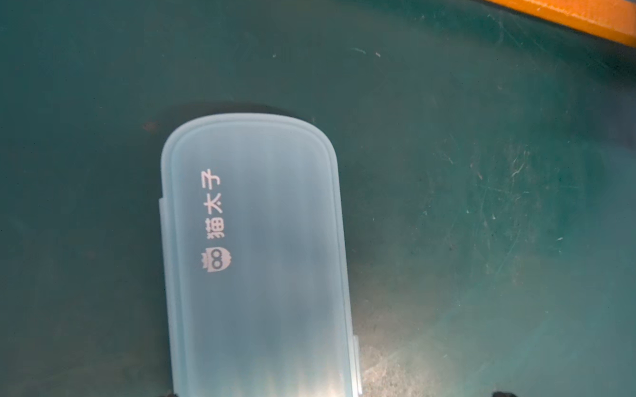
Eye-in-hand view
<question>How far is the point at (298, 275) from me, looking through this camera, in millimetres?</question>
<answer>About 138 mm</answer>
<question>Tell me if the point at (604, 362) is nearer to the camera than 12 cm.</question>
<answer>No</answer>
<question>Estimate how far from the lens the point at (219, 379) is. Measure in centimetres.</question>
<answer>About 12.7 cm</answer>
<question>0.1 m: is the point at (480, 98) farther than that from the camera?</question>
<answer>Yes</answer>
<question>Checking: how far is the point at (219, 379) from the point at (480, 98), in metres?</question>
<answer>About 0.190 m</answer>
